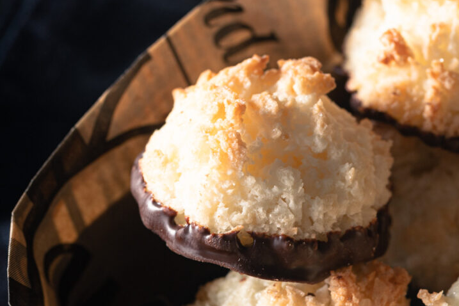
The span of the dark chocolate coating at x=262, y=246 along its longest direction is 4.3 centimetres.
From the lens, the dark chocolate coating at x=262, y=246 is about 22.6 centimetres away.
